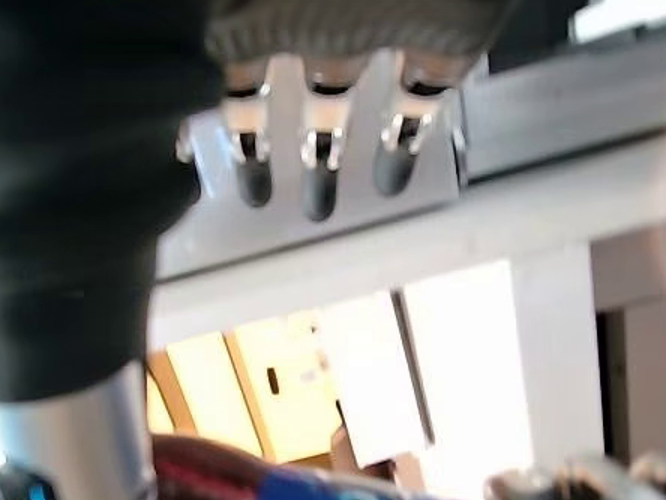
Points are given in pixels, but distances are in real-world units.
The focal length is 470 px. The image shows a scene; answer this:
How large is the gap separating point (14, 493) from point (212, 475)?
4.2 cm

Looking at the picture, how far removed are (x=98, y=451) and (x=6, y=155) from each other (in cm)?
4.9

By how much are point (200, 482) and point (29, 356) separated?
56 mm

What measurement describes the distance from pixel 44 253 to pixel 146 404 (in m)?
0.040

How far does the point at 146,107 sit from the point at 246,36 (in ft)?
0.072

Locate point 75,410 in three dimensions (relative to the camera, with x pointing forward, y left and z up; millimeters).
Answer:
(65, 39, -24)

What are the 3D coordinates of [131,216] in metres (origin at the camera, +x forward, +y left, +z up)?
(0.056, 0.025, 0.004)

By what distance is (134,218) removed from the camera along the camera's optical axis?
0.186 ft

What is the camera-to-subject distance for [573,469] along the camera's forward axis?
11.4 centimetres

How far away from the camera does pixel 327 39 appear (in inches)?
3.09

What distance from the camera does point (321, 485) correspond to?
0.105 metres

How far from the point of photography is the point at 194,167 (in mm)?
66

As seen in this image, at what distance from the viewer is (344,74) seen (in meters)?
0.147

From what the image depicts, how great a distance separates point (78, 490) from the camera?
0.069 metres

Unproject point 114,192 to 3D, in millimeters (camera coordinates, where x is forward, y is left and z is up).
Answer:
(54, 26, 7)

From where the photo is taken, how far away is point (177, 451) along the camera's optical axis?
0.103 metres

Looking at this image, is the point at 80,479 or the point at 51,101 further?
the point at 80,479

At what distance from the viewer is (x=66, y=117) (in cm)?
4.6

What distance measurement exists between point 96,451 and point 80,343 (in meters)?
0.022
